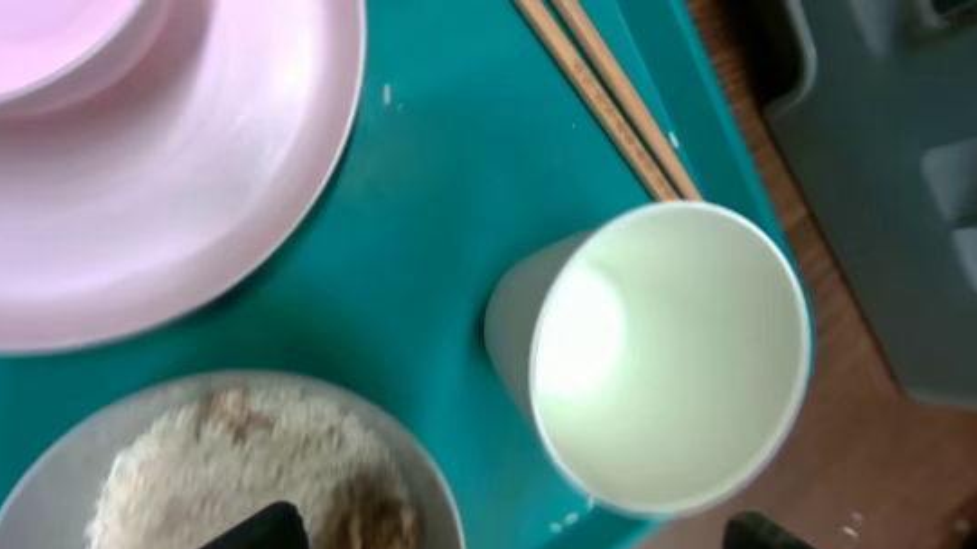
If this picture were projected onto a screen, which side would the plate located at [123, 199] be on for the audience in front: left or right? -> left
If this image were split down the middle into two tiles, which tile would hold the part of the plate located at [123, 199], left or right? -> left
